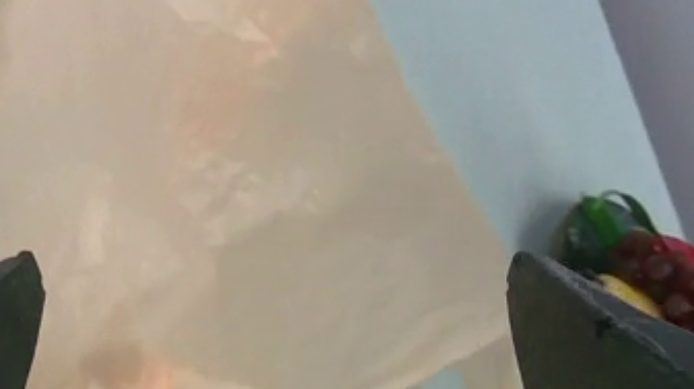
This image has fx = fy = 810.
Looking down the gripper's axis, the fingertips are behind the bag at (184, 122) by 21.1 centimeters.
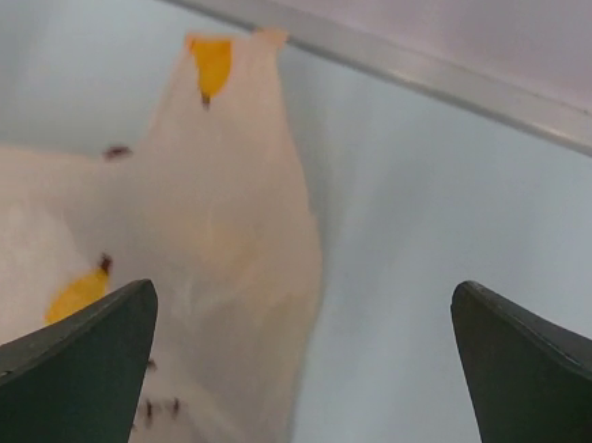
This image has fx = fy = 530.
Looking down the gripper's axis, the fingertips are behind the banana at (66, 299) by 7.1 centimeters.
